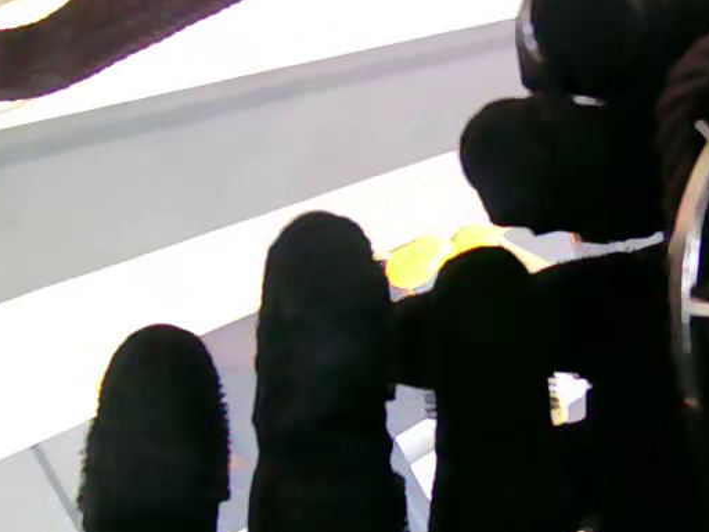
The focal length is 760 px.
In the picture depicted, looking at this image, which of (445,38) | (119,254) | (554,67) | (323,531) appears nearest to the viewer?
(323,531)

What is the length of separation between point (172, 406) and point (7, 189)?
36.0 centimetres

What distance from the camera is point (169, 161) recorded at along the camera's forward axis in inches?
18.26

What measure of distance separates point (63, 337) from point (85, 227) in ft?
0.203

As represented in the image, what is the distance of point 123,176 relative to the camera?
45.0 cm

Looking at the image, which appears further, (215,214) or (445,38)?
(445,38)

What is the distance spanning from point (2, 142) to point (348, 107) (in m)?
0.208

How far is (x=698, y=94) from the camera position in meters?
0.103

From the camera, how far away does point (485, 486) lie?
0.308 ft

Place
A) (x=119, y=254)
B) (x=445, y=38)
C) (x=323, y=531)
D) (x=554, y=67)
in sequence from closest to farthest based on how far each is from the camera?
(x=323, y=531) → (x=554, y=67) → (x=119, y=254) → (x=445, y=38)

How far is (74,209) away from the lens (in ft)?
1.416

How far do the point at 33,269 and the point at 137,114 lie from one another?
0.110 meters

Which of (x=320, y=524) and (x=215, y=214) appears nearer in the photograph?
(x=320, y=524)

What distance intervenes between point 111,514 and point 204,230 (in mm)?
364

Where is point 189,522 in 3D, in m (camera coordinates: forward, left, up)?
(0.099, 0.021, -0.033)

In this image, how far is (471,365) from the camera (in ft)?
0.317

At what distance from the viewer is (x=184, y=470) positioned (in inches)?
3.92

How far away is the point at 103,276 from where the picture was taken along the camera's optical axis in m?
0.423

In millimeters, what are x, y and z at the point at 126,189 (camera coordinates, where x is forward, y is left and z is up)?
(448, 122, 40)

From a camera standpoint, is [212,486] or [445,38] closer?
[212,486]

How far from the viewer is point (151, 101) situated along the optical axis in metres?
0.472

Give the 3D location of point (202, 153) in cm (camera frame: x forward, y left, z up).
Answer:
(47.4, 8.6, 6.4)
